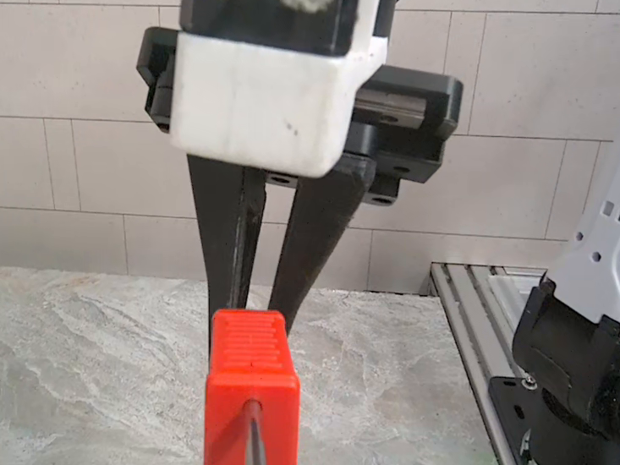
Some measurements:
Q1. I want to know how far the spot at pixel (422, 158) is from the red lock at (250, 404). Write numbers in words.
A1. ten centimetres

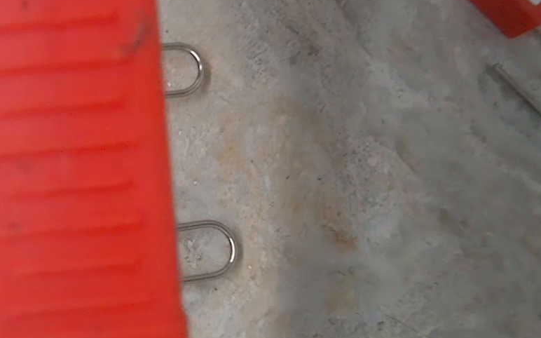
Q2. I want to know how far the spot at pixel (504, 229) is from the spot at pixel (405, 6). Write numbers in words.
A2. thirteen centimetres

